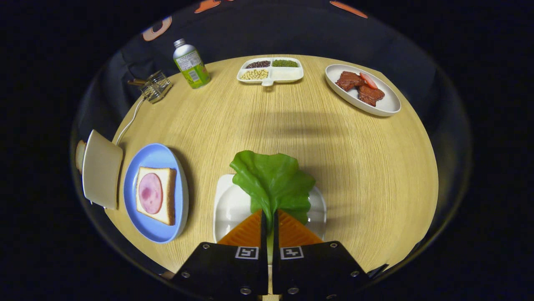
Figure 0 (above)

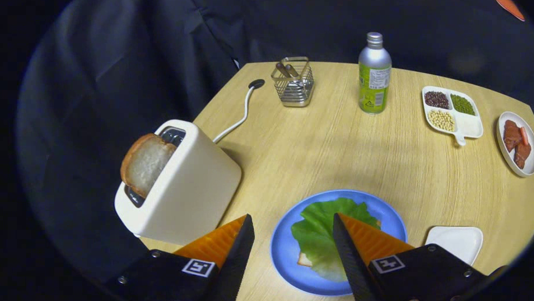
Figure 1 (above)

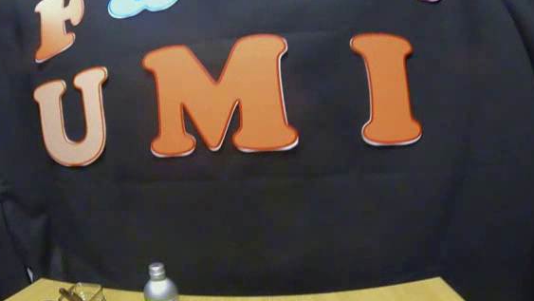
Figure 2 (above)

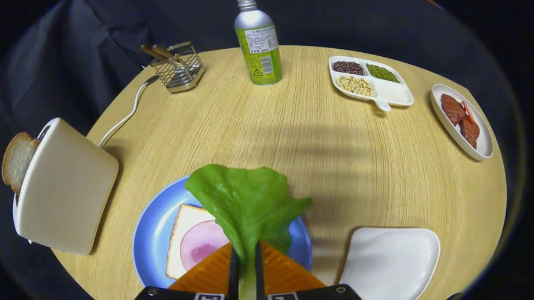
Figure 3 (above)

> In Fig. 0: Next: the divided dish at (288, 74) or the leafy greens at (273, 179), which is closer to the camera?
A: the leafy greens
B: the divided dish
A: the leafy greens
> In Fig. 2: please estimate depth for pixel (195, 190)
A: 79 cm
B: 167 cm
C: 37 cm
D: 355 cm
A: 79 cm
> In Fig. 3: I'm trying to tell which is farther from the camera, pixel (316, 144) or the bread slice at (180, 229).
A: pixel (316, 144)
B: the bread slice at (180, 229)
A: pixel (316, 144)
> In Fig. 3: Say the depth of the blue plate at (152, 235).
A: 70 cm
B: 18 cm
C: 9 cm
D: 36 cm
B: 18 cm
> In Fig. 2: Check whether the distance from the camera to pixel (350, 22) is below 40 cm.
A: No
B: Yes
A: No
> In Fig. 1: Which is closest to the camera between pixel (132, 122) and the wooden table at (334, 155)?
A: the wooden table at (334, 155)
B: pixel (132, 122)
A: the wooden table at (334, 155)
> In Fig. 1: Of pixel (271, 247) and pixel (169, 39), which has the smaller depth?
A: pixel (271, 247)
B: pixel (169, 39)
A: pixel (271, 247)
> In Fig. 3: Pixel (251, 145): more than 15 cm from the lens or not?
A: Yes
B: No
A: Yes
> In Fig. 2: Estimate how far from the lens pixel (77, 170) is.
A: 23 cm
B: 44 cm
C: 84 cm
C: 84 cm
